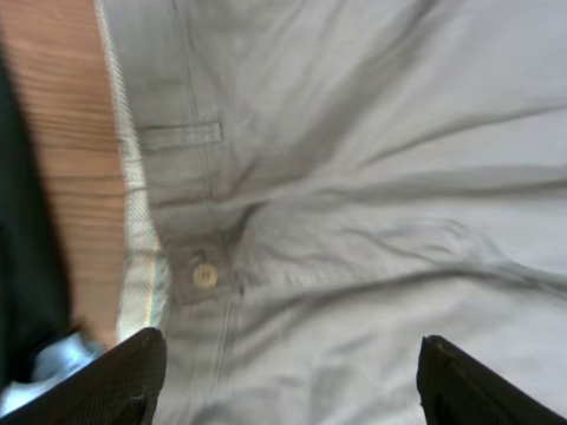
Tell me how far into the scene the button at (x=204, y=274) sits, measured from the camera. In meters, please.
0.263

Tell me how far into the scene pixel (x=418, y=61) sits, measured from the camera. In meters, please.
0.239

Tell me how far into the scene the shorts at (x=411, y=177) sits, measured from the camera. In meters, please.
0.257

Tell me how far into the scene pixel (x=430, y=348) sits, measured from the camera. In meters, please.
0.088

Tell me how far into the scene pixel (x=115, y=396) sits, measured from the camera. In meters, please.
0.071

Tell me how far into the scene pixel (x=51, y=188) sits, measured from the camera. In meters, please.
0.242

